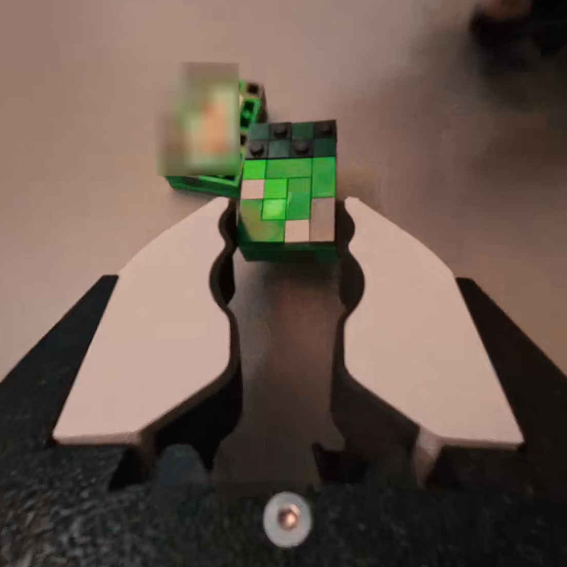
1. I'd like the distance from the camera to pixel (x=20, y=331). Tell me briefly.
0.162 metres from the camera.
2. What's the length of the vector from the grey worktop at pixel (x=4, y=86) to pixel (x=208, y=238)? Tell me briefly.
~0.164 metres
3. The grey worktop at pixel (x=4, y=86) further away than the green block assembly at pixel (x=287, y=203)? (yes/no)
yes
4. Judging from the image, how far is the green block assembly at pixel (x=287, y=203) from pixel (x=20, y=331)? Tell me briefly.
The distance is about 0.117 metres.
5. What depth does the camera see pixel (x=453, y=323) at? Tell me briefly.
Close to 0.083 metres.
6. Hey, which is nearer the camera, pixel (x=208, y=238) or pixel (x=76, y=86)? Tell me briefly.
I'd say pixel (x=208, y=238).
7. Please report the distance between the lens and pixel (x=555, y=109). Tell me briefly.
Approximately 0.183 metres.
8. Find the depth of pixel (x=10, y=205). Tell me briefly.
Around 0.174 metres.
